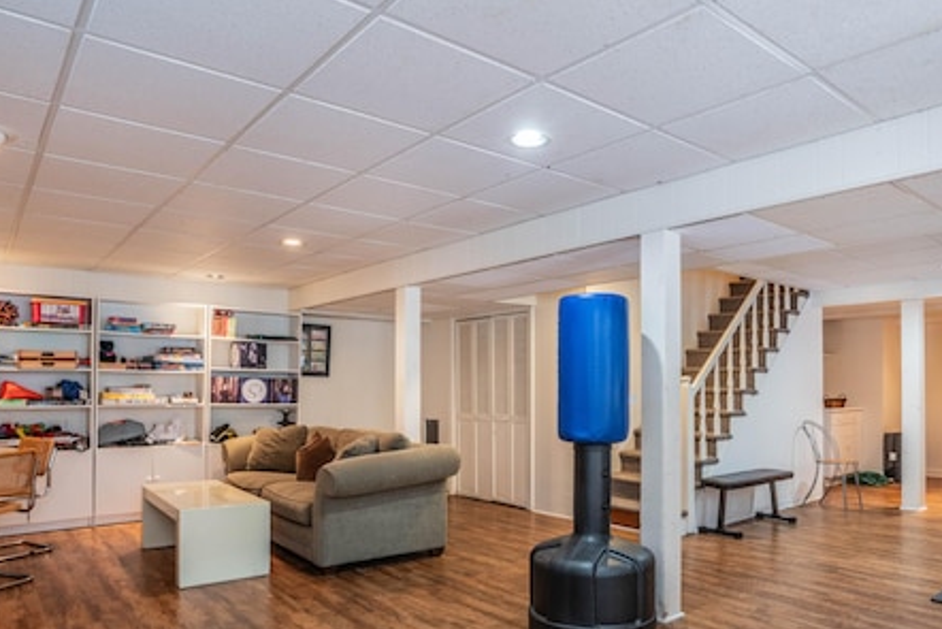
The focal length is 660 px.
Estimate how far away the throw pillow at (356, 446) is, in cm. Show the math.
Opposite edges: (336, 450), (377, 442)
Actual size ≈ 30.3 cm
Size in the image = √((377 - 336)² + (450 - 442)²) = 42 px
Distance = focal length × actual size / size in the image = 660 × 30.3 / 42 = 476.1 cm
